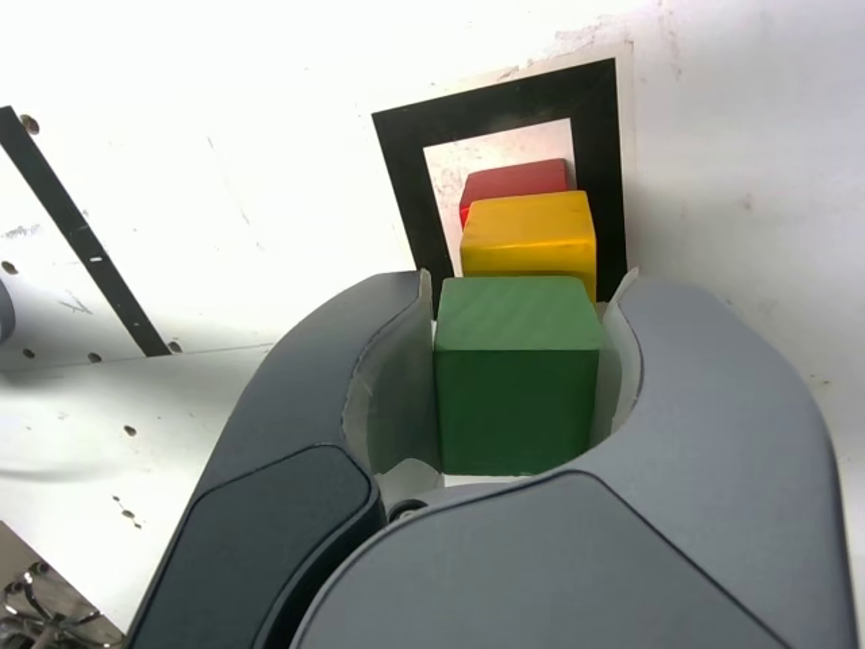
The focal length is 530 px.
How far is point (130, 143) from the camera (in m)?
0.248
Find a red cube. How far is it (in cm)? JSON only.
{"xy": [545, 176], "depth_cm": 20.5}
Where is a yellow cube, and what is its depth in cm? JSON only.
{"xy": [518, 235], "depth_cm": 15.9}
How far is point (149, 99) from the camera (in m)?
0.234
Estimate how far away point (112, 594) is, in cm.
54.9
